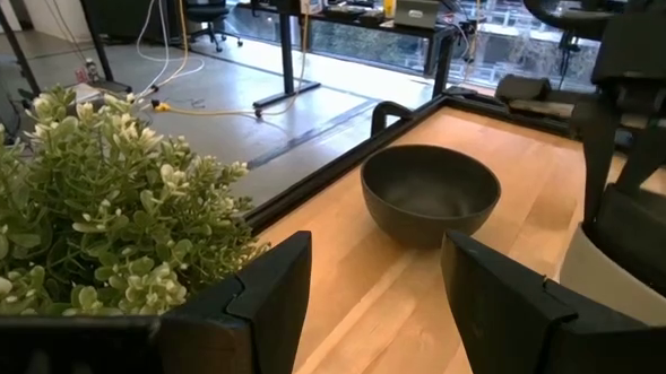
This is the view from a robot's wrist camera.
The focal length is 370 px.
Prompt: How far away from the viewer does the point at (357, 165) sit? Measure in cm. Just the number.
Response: 57.3

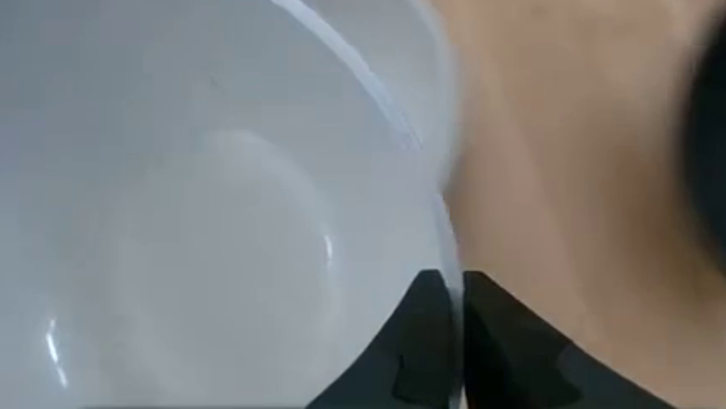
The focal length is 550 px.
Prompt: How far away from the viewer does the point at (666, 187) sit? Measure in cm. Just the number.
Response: 24.2

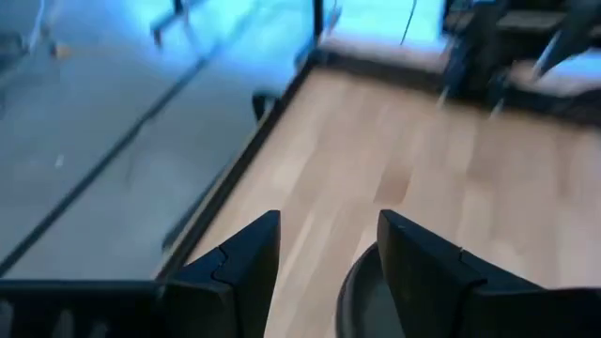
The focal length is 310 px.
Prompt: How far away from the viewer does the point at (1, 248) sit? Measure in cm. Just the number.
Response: 152.4

